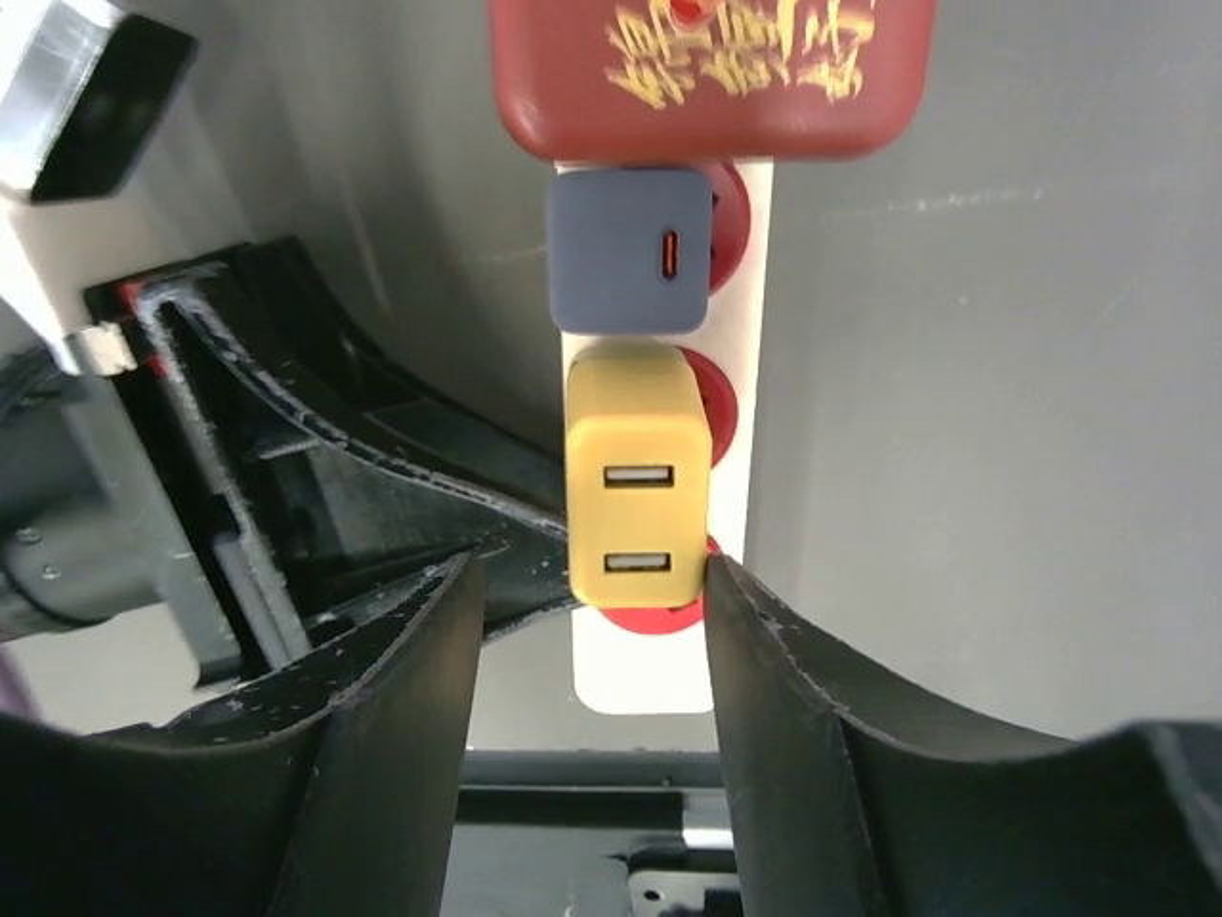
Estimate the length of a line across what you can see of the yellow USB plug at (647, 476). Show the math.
Physical size ~ 2.6 cm
Endpoints: (568, 476), (709, 476)
Size in pixels = 709 - 568 = 141 px
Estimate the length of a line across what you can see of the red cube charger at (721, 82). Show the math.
Physical size ~ 5.6 cm
Endpoints: (495, 82), (923, 82)
Size in pixels = 923 - 495 = 428 px
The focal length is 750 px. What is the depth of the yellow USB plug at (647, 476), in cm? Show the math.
Distance from the camera = focal length * physical size / size in pixels = 750 * 2.6 / 141 = 13.8 cm
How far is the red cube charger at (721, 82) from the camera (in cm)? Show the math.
Distance from the camera = focal length * physical size / size in pixels = 750 * 5.6 / 428 = 9.8 cm
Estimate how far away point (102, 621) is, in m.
0.18
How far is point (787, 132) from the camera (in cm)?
9.8
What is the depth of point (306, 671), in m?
0.09
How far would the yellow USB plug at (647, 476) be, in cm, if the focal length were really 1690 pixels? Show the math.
Distance from the camera = focal length * physical size / size in pixels = 1690 * 2.6 / 141 = 31.2 cm
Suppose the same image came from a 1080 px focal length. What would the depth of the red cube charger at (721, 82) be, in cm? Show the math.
Distance from the camera = focal length * physical size / size in pixels = 1080 * 5.6 / 428 = 14.1 cm
